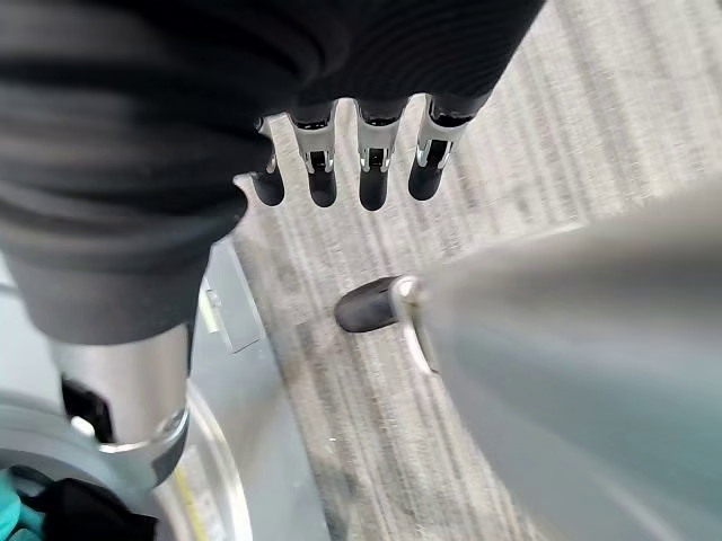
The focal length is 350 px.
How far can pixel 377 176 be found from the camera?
6.86 inches

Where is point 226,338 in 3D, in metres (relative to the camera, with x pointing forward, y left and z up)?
(0.383, 0.127, -0.056)

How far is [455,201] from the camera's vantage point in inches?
18.69

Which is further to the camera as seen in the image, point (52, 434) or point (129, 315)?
point (52, 434)

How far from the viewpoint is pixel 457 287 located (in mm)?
137

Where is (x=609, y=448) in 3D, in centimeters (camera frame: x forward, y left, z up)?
(13.0, -9.8, -5.9)

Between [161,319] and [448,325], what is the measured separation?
9.8 cm

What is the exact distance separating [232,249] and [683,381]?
1.477ft

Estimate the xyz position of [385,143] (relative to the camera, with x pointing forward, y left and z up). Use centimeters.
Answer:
(14.8, -1.7, 6.0)

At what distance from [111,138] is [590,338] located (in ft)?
0.37

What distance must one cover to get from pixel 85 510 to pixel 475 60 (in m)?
0.29

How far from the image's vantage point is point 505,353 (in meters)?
0.11

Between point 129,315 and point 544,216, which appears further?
point 544,216

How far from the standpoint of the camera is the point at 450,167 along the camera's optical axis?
18.75 inches

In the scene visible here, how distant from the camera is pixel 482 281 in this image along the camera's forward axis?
13.2 centimetres

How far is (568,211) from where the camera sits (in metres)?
0.46

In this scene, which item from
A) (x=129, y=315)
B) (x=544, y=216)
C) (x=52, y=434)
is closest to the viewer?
(x=129, y=315)

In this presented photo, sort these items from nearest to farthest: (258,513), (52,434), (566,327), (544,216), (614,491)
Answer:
(566,327)
(614,491)
(52,434)
(258,513)
(544,216)

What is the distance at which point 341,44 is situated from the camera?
64 millimetres

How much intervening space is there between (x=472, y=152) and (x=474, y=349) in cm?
42.2

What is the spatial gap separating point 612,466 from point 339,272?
1.293 feet

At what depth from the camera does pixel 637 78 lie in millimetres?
438

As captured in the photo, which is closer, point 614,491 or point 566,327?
point 566,327
